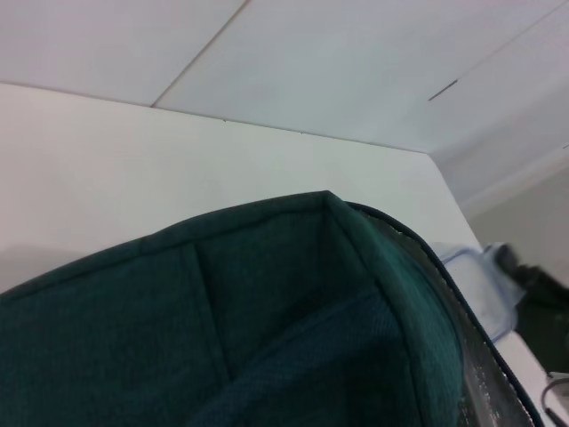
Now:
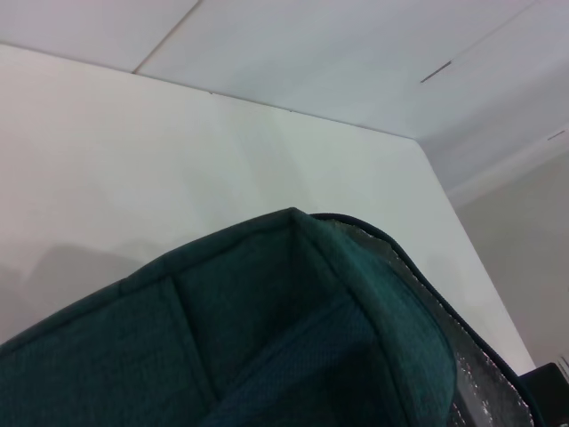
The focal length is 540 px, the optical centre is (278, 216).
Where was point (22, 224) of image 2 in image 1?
[53, 254]
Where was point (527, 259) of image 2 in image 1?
[546, 267]
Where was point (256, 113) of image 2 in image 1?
[269, 137]
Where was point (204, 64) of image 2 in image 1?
[218, 95]
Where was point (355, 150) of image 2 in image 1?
[366, 167]
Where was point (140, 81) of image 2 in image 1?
[158, 113]
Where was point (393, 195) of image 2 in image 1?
[405, 210]
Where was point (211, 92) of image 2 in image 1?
[225, 120]
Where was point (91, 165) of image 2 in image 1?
[114, 195]
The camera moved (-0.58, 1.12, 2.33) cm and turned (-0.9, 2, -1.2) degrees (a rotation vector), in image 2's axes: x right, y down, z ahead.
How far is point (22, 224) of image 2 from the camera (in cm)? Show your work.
In image 1: (53, 254)
Lens distortion: small
With the camera's turn undone = (53, 254) rotated by (0.9, -2, 1.2) degrees = (30, 241)
Parallax in y = 241 - 224 = 17 px
Pixels from centre = 241 - 216 = 25 px
Depth = (focal length · move down - pixels from centre · move ahead) / parallax = (540 · 1.12 - 25 · 2.33) / 17 = (604.8 - 58.25) / 17 = 546.55 / 17 = 32.1 cm
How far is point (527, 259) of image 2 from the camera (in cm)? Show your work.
In image 1: (546, 267)
Lens distortion: small
With the camera's turn undone = (546, 267) rotated by (0.9, -2, 1.2) degrees = (522, 263)
Parallax in x = 522 - 527 = -5 px, too small to triangulate
Estimated depth ≈ 151.9 cm
